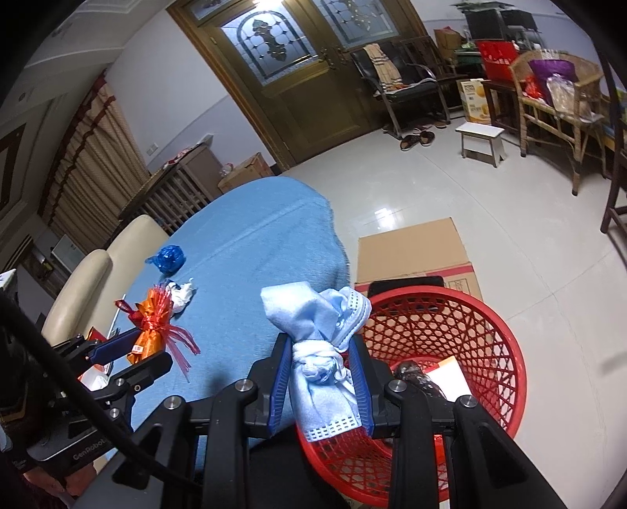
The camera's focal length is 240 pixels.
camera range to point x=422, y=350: 32.4 cm
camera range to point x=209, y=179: 210.0 cm
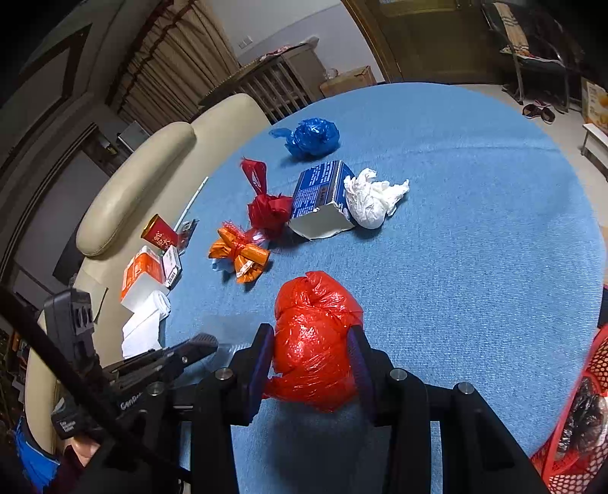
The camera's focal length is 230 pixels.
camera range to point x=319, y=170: 26.7 cm
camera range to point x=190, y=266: 39.1 cm
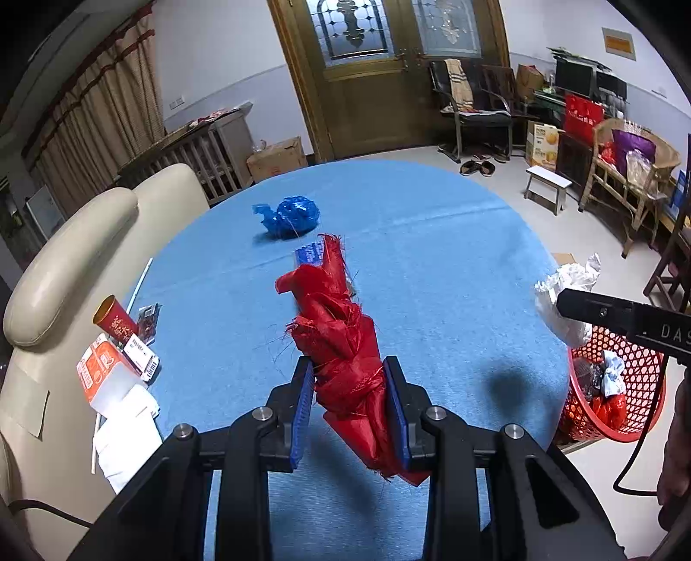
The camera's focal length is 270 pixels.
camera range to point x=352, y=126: 223.4 cm
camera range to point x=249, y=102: 189.4 cm
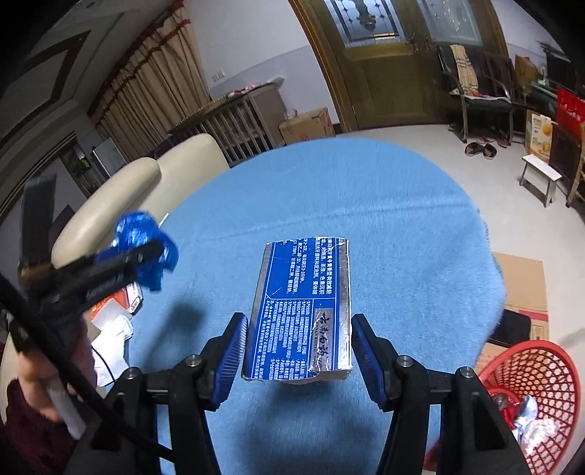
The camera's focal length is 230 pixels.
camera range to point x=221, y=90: 208.8 cm
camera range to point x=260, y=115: 174.4 cm
